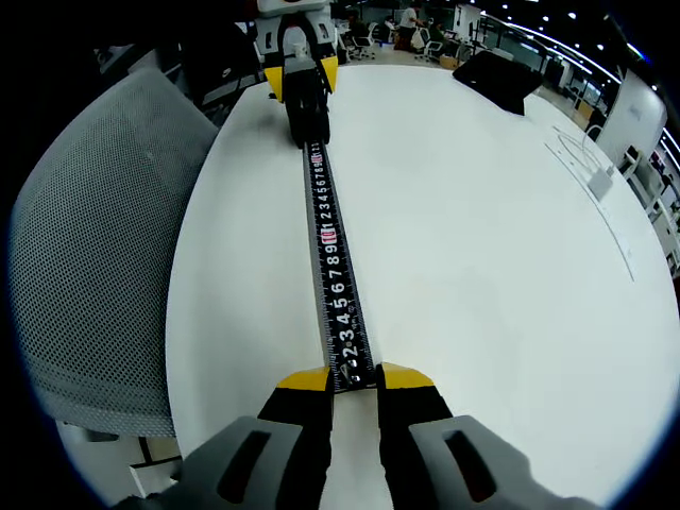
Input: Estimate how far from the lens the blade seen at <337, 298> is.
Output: 142 mm
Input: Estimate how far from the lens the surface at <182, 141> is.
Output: 226 mm
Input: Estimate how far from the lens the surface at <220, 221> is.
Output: 189 mm
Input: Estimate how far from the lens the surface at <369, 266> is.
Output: 159 mm
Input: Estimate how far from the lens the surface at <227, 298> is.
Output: 152 mm
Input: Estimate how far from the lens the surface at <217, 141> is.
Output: 274 mm
